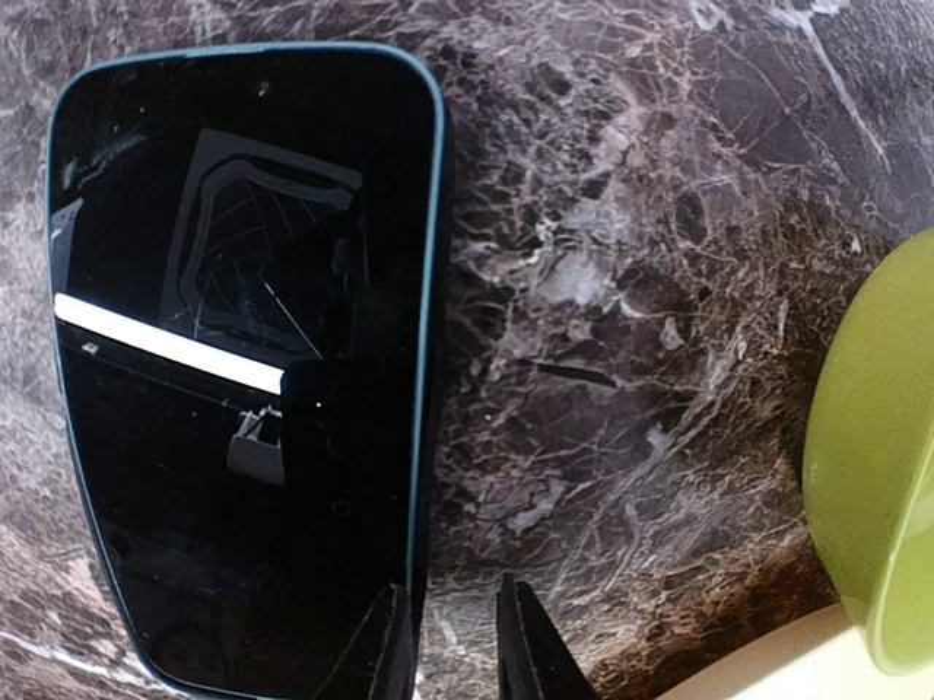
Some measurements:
Operator question: is the black phone @ column 248, row 196 to the gripper's left in this view?
Yes.
Vertical misalignment, gripper frame, to the black phone @ column 248, row 196: how much and which way? Give it in inches. A rough figure will do. Digits only. Use signs: + is up.
+3
I want to know how far the black phone @ column 248, row 196 is from the camera. Give it in inches. A rough figure will do. Digits only.
3
